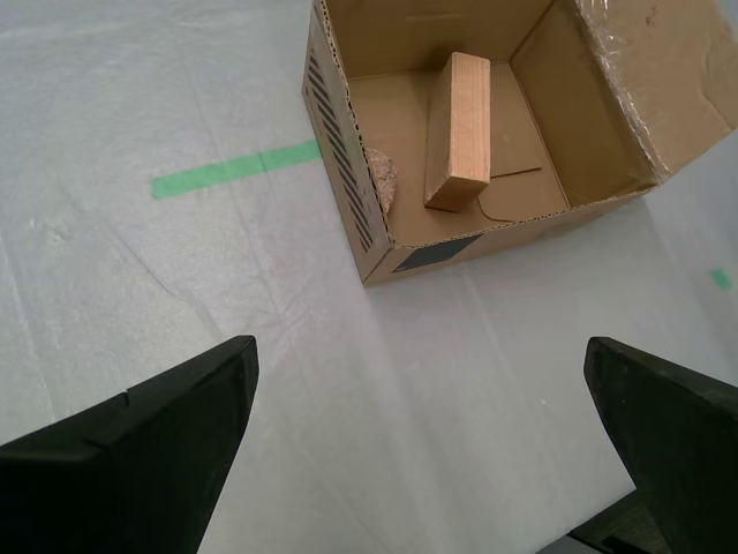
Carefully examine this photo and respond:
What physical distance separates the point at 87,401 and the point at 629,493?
447 mm

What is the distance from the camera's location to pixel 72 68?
1.224ft

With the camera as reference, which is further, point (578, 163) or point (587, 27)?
point (578, 163)

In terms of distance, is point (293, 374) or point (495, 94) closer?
point (293, 374)

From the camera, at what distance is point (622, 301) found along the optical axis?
44.3 centimetres

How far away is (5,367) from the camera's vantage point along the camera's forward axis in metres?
0.31

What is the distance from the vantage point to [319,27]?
0.30m

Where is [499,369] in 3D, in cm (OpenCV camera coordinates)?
(10.6, 7.7, 39.6)

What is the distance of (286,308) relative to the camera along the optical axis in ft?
1.20

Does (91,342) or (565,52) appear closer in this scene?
(91,342)

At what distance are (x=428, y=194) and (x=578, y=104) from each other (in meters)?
0.16

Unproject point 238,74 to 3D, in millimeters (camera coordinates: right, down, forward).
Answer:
(-127, -188, 408)

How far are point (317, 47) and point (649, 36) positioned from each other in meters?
0.26

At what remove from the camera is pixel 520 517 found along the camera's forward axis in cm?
36.9

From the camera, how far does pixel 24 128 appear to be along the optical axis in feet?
1.16

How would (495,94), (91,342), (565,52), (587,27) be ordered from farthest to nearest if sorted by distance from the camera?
(495,94), (565,52), (587,27), (91,342)

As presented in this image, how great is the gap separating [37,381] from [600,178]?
0.48 metres

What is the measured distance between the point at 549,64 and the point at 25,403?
51.2 centimetres

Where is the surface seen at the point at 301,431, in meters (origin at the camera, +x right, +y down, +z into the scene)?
(-0.059, 0.115, 0.346)

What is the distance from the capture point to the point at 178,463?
7.3cm

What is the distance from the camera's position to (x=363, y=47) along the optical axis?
39.2 centimetres

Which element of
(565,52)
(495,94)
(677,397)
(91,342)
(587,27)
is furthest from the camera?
(495,94)

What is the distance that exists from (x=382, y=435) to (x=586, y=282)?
0.809 ft
